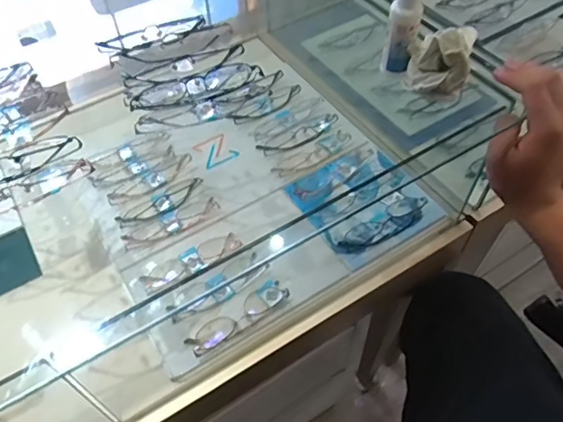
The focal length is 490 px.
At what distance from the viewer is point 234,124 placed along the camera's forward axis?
765 mm

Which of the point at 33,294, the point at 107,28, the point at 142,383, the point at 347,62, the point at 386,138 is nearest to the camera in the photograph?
the point at 142,383

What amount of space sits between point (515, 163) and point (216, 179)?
39.2 centimetres

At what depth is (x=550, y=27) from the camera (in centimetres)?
93.6

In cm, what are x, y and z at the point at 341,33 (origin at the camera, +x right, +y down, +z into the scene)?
(10.8, -32.6, 89.7)

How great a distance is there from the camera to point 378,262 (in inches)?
25.23

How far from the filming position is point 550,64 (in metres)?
0.87

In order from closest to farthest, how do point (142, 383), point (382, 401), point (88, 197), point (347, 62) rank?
point (142, 383) < point (88, 197) < point (347, 62) < point (382, 401)

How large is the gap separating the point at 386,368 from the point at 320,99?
73.5 cm

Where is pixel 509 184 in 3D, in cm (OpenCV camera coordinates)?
(23.6, -2.7, 52.2)

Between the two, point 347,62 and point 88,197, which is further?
point 347,62

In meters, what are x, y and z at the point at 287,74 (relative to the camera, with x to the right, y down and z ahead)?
(0.009, -0.233, 0.831)

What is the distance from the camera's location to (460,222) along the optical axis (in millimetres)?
690

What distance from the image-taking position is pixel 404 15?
464 millimetres

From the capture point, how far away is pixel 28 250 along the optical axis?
2.128ft

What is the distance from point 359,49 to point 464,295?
0.46 meters

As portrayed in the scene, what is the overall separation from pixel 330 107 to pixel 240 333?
40.5 centimetres

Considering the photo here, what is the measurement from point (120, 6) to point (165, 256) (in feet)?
7.60

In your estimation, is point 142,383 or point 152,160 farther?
point 152,160

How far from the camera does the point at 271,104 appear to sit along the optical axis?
0.80m

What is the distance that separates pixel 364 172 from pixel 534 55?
41.8 centimetres

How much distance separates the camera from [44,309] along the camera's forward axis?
0.61 metres

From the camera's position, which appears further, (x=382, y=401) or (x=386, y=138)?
(x=382, y=401)
